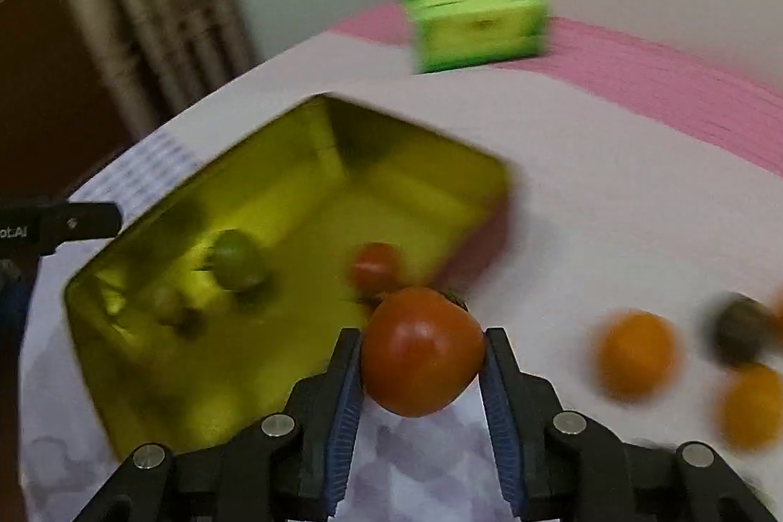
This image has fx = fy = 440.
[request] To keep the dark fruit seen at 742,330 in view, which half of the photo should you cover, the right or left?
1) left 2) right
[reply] 1
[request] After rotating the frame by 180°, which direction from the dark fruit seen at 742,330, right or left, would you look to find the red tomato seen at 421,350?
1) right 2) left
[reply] 1
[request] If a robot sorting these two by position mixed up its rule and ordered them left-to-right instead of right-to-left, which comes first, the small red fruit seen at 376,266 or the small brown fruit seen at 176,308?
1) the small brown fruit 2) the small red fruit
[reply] 1
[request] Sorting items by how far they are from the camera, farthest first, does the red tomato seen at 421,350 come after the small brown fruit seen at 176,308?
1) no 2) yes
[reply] 2
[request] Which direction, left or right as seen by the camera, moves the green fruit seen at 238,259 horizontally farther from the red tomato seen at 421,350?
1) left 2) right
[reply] 1
